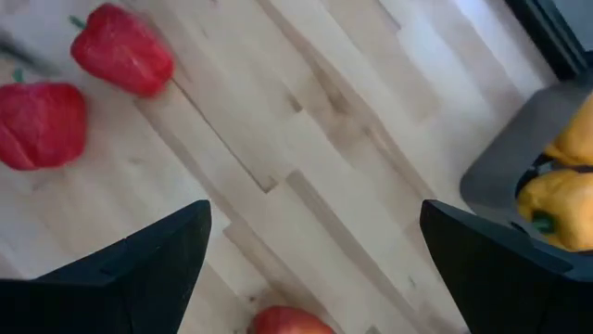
Distance the end effector must still advance to draw even with the green stem located at (72, 18) (inches)? ~8.9 inches
How much lateral travel brings the tool tip in line with the red pepper located at (118, 50) (inches)? Left 6.0 inches
Which side of the fingers is the yellow pepper located at (554, 199) on, and how far over (inches)? Right 9.2 inches
Lateral offset direction of the green stem located at (72, 18) relative to the TCP: left or right? Left
Given the wrist camera frame, should the end effector be moved up or down to point directly at the red pepper located at (118, 50)? Up
